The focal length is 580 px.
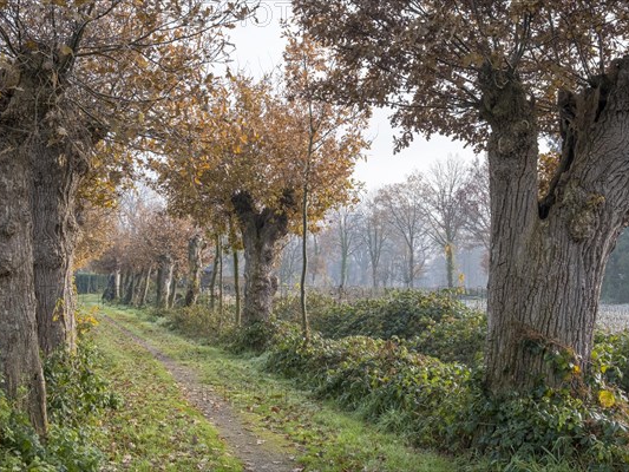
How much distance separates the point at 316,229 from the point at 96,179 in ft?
27.9

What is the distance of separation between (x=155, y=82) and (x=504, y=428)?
5716 mm

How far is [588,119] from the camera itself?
681 cm

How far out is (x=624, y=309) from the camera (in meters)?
32.3

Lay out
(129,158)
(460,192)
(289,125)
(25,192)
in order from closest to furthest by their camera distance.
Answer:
1. (25,192)
2. (129,158)
3. (289,125)
4. (460,192)

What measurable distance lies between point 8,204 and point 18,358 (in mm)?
1464

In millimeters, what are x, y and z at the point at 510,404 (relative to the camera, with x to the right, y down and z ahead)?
(2247, 1929, 6692)

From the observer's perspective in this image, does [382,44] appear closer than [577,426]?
No

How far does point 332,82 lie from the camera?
8.71m

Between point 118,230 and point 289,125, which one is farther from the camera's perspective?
point 118,230

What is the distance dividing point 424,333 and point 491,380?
6.95m

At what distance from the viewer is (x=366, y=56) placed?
7754 millimetres

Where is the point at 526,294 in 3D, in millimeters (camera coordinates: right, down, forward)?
(2533, 697, 6956)

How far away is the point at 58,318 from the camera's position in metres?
8.43

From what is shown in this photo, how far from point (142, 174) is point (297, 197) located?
6.15 m

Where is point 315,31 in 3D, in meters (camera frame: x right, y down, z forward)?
(0.02, -2.82, 8.05)

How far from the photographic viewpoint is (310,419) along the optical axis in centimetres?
906

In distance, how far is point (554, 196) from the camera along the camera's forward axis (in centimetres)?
705

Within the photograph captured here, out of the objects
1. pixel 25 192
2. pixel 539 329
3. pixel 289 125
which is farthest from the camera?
pixel 289 125

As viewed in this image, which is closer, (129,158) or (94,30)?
(94,30)

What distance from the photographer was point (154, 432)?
7.52 m

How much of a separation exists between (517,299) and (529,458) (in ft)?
6.16

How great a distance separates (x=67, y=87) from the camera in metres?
6.13
